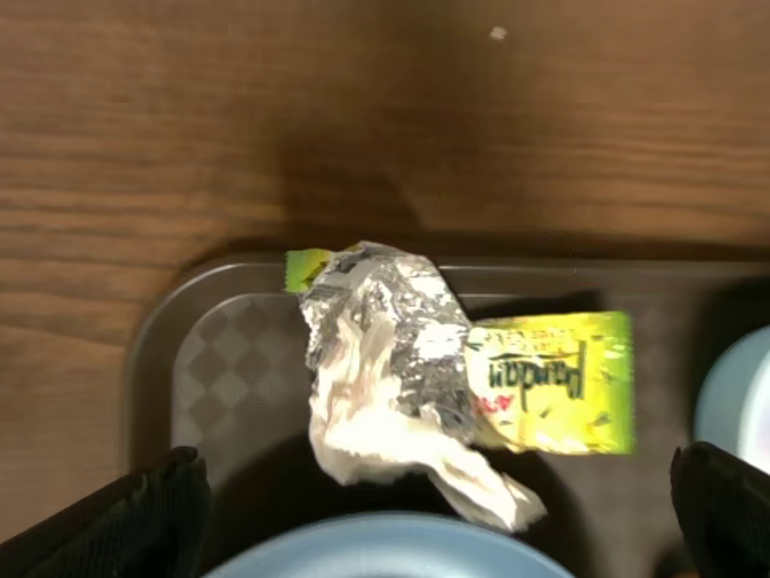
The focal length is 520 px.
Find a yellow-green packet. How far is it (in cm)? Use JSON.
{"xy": [552, 382], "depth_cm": 21.3}
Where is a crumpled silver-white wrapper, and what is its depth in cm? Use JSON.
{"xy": [385, 362], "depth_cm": 18.0}
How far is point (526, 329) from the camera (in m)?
0.215
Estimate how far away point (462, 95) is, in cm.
23.4
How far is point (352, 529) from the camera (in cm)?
17.2
